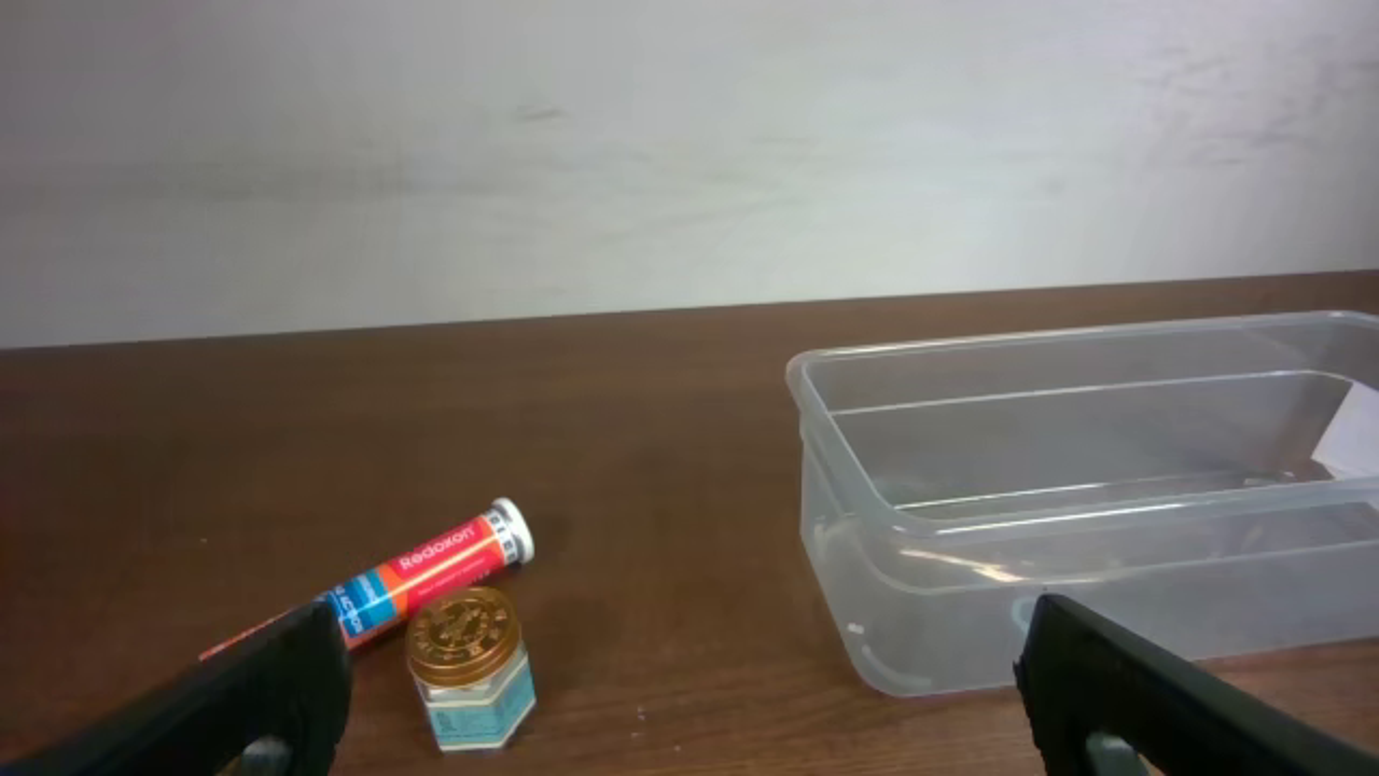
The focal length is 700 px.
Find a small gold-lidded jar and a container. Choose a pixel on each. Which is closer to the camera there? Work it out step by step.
Small gold-lidded jar: pixel (466, 656), depth ≈ 24.2 cm
Container: pixel (1127, 466), depth ≈ 38.7 cm
Comparison: 24.2 < 38.7
Closer: small gold-lidded jar
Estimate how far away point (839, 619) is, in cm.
30.5
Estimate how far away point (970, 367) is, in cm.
34.2
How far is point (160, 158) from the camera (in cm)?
52.2
